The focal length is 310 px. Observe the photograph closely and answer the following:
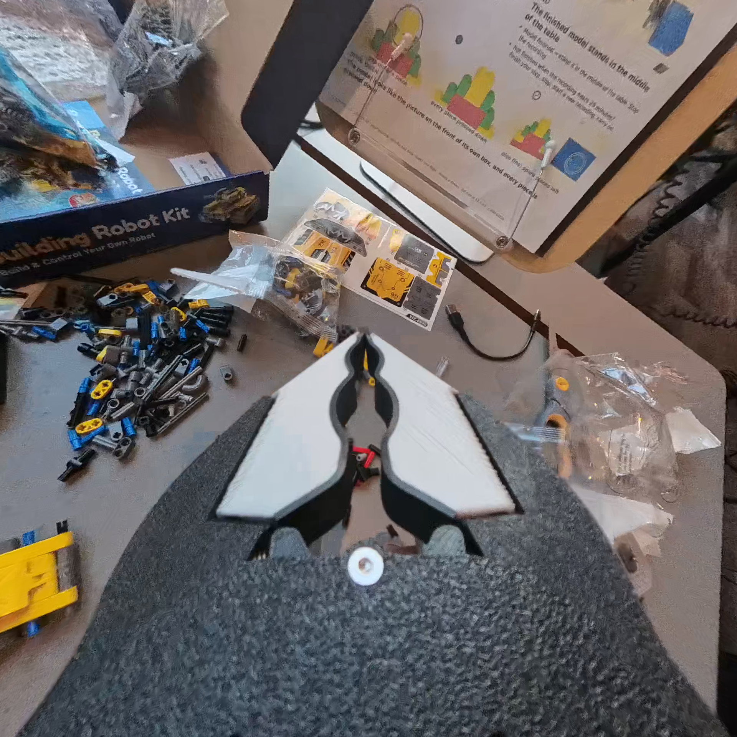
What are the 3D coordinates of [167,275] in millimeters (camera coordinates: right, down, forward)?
(-188, -88, 290)

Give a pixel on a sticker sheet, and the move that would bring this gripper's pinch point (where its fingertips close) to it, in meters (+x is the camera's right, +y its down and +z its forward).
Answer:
[382,255], offset (0.018, -0.122, 0.220)

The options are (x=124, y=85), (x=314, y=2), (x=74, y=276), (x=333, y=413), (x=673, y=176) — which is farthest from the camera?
(x=673, y=176)

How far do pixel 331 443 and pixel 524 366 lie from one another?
13.57 inches

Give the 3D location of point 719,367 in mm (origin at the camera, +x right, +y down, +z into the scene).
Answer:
(1797, -7, 1584)

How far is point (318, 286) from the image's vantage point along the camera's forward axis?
280mm

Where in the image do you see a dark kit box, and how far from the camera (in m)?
(119, 223), 0.250 m

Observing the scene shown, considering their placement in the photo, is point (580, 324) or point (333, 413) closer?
point (333, 413)

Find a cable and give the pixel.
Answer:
(498, 356)

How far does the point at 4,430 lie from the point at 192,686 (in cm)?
28.6

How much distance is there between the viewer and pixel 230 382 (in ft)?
0.873

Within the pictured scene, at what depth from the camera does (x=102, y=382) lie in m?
0.231

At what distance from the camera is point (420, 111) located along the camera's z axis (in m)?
0.310

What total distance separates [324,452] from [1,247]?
30.2 centimetres

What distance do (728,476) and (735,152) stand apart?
2948 millimetres

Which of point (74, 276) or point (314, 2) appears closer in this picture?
point (314, 2)

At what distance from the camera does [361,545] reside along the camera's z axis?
24.1 cm

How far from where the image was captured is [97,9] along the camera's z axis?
0.338m

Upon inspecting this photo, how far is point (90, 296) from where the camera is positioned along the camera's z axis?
25.7cm

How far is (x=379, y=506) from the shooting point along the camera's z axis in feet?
0.849
